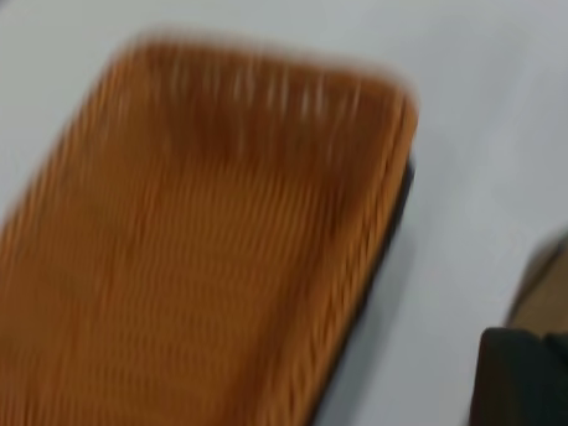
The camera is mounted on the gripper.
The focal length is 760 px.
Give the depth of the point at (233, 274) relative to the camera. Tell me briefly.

In camera coordinates, the point at (233, 274) has a depth of 48.8 cm.

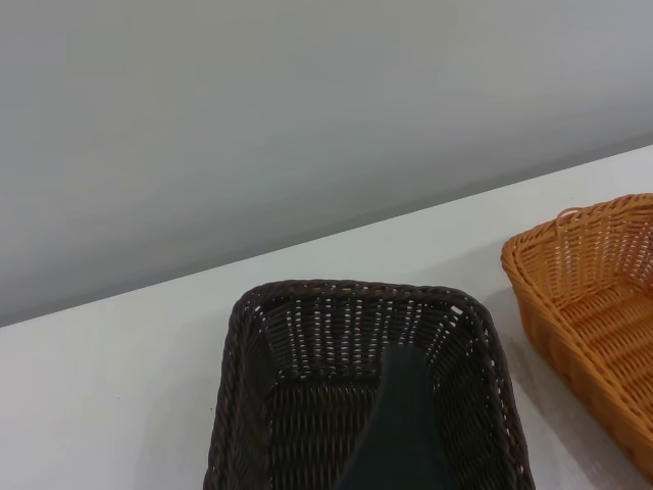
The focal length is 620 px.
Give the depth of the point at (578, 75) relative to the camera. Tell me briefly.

In camera coordinates, the point at (578, 75) has a depth of 83.4 cm.

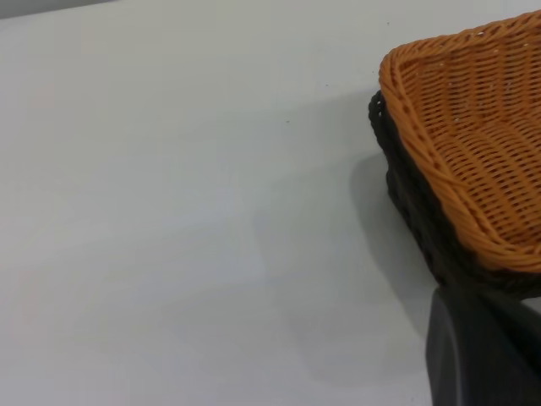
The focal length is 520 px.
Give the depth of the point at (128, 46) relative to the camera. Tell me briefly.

In camera coordinates, the point at (128, 46) has a depth of 53.2 cm.

